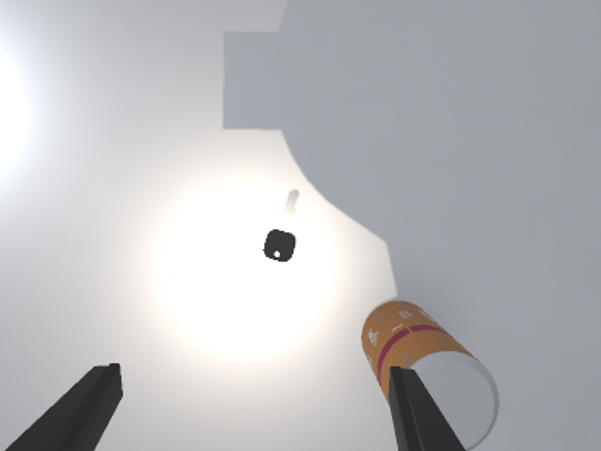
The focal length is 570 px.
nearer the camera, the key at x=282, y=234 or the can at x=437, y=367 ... can
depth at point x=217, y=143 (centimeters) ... 40.0
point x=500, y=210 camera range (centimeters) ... 40.7
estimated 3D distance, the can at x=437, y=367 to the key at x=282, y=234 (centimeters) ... 16.1
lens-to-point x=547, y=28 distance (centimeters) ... 39.9
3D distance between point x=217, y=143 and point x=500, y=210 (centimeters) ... 21.0
